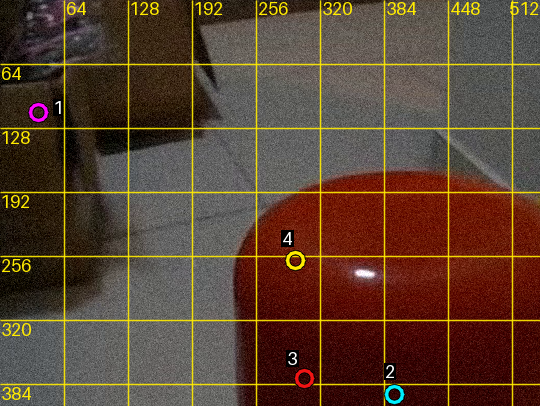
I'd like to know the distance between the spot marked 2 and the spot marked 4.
About 12 mm
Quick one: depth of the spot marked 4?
About 63 mm
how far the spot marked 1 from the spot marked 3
About 1142 mm
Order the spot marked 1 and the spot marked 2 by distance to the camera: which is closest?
The spot marked 2
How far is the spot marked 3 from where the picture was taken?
About 60 mm
